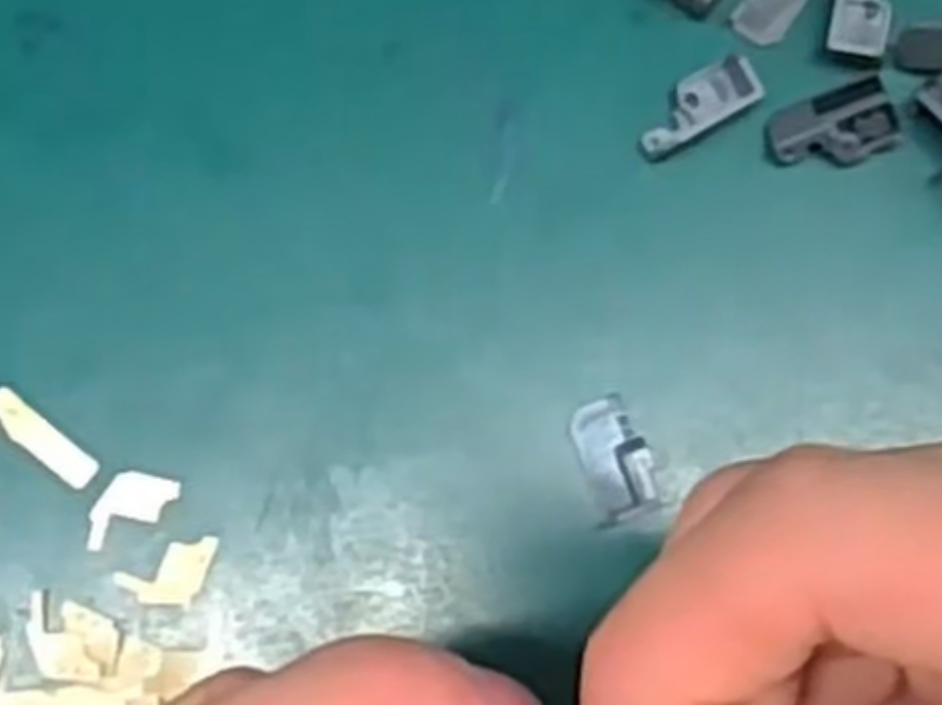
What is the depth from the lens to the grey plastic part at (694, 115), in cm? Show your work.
Edge pixels: (638, 146), (757, 74)
Real size across the view ≈ 2.5 cm
Size in pixels = sqrt((757 - 638)^2 + (146 - 74)^2) = 139 px
Focal length ≈ 1480 px
Depth = focal length * real size / size in pixels = 1480 * 2.5 / 139 = 26.6 cm
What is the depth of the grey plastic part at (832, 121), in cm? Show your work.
Edge pixels: (766, 157), (896, 106)
Real size across the view ≈ 2.5 cm
Size in pixels = sqrt((896 - 766)^2 + (157 - 106)^2) = 140 px
Depth = focal length * real size / size in pixels = 1480 * 2.5 / 140 = 26.4 cm
